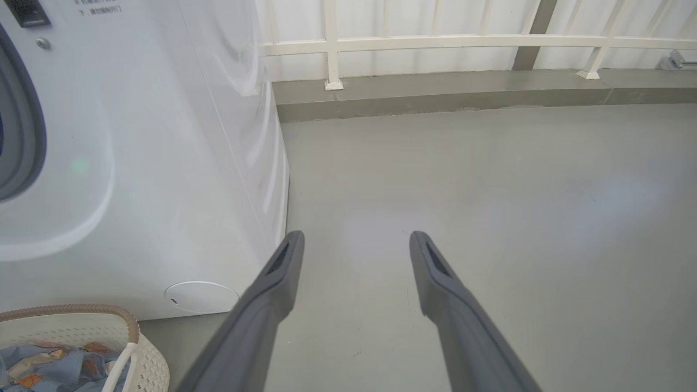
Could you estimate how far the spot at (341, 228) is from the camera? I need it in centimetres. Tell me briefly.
The spot at (341, 228) sits 60.1 cm from the camera.
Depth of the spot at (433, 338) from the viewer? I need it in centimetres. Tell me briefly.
From the viewpoint of this photo, the spot at (433, 338) is 42.1 cm away.
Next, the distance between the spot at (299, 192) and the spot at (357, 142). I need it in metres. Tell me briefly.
Taking depth into account, the spot at (299, 192) and the spot at (357, 142) are 0.282 m apart.
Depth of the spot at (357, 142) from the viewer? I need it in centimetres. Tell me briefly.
The spot at (357, 142) is at a depth of 86.6 cm.
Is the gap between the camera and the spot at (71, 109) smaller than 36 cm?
Yes.
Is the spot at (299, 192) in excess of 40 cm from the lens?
Yes.
